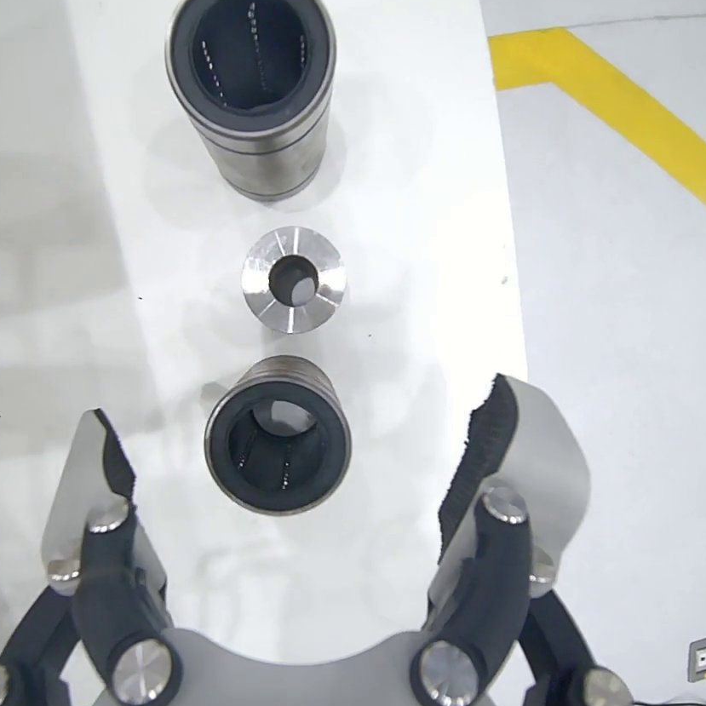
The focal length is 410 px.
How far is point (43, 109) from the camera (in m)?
0.181
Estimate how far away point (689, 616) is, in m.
0.863
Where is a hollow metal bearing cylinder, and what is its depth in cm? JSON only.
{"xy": [249, 46], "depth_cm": 13.9}
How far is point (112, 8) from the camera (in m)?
0.173
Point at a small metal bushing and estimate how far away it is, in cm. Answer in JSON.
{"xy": [291, 274], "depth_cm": 15.2}
